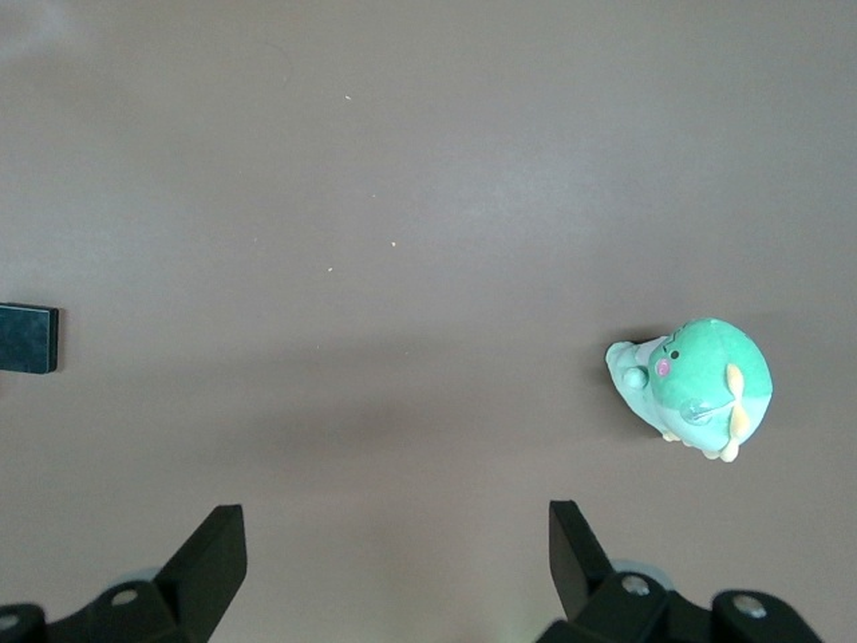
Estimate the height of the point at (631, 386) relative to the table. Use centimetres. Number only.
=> 7.3
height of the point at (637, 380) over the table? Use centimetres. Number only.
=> 8.0
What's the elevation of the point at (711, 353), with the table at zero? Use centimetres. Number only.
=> 15.8
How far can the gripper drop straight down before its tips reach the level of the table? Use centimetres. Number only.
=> 47.6
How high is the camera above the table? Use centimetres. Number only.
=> 63.1
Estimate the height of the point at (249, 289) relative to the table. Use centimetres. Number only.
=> 0.0
